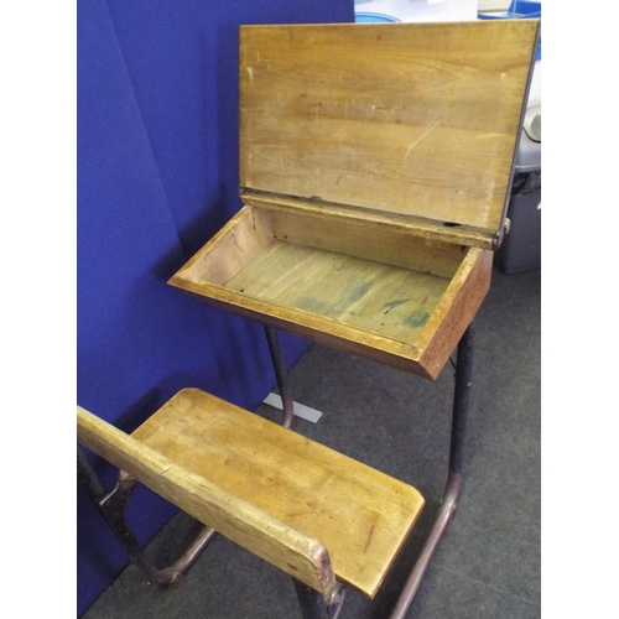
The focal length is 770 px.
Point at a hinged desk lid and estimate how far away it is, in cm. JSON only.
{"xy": [386, 114], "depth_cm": 140.9}
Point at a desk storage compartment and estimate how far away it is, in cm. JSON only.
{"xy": [343, 284], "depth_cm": 159.0}
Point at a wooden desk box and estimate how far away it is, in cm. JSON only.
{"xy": [370, 183], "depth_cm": 146.0}
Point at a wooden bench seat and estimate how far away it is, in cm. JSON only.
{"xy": [266, 488], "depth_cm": 145.8}
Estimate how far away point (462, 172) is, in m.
1.35
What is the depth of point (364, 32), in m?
1.40
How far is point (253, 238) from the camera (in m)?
1.68
